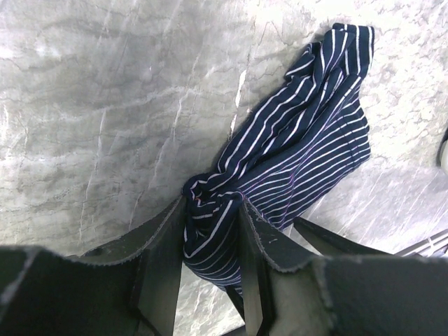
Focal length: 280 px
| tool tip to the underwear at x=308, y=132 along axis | 3.9 cm |
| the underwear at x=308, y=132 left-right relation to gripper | right |
